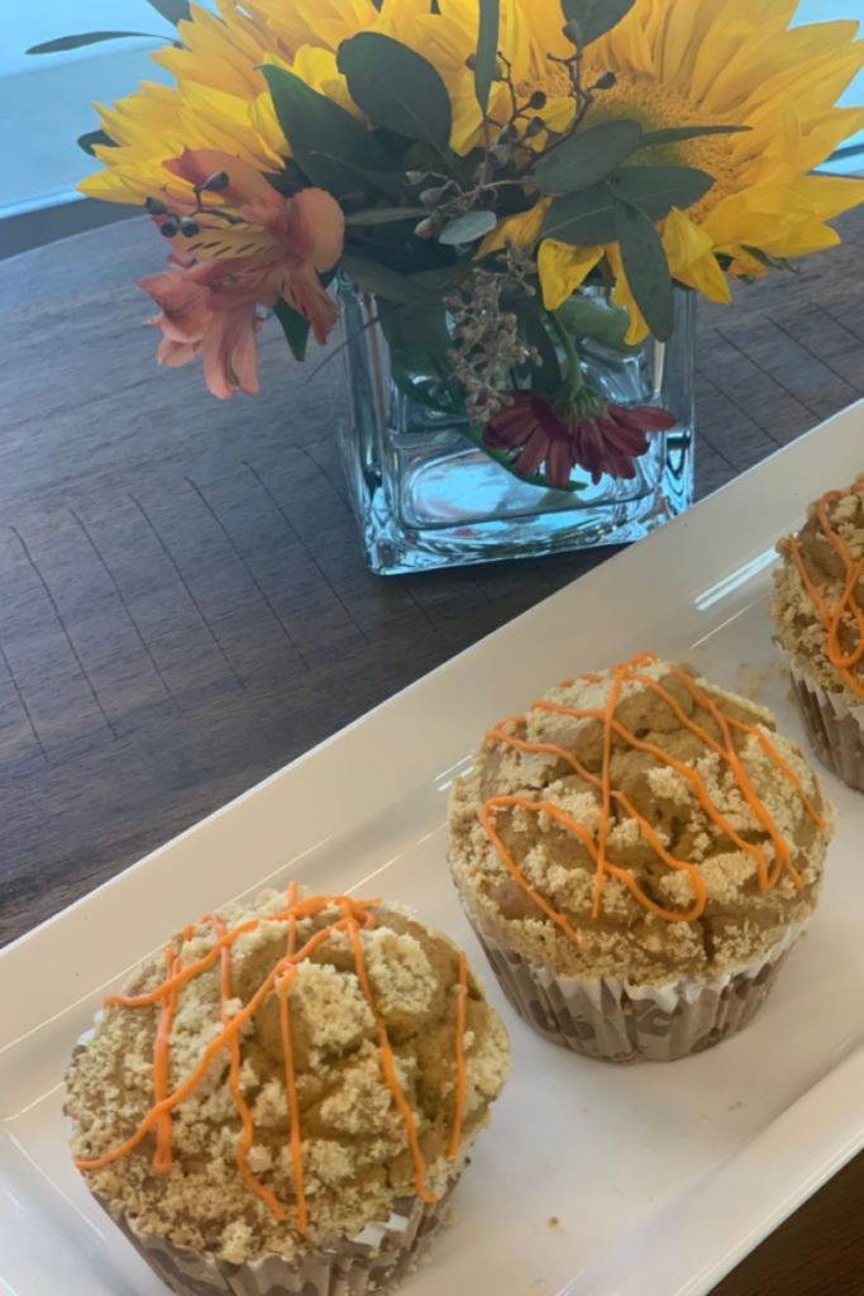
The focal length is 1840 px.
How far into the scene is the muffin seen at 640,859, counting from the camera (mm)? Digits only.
408
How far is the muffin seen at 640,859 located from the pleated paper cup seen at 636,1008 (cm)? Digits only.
3.3
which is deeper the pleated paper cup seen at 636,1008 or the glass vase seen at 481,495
glass vase
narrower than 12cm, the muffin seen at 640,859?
yes
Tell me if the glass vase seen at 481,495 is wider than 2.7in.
yes
